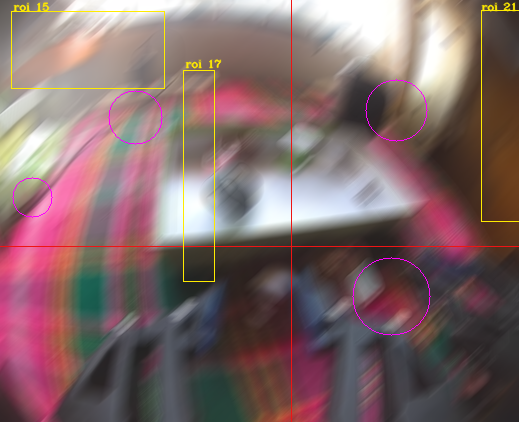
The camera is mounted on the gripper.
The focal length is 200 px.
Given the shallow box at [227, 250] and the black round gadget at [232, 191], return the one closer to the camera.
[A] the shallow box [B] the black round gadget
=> A
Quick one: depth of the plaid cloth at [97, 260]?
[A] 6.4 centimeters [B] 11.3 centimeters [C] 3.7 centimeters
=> B
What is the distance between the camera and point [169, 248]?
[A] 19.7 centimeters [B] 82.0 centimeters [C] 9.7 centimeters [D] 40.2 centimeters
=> C
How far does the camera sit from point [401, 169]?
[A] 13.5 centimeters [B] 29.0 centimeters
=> B
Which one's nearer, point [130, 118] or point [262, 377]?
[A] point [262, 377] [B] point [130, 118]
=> A
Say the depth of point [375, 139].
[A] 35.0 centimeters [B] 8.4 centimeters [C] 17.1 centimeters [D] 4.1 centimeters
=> A
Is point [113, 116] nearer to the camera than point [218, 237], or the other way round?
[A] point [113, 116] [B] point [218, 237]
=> B
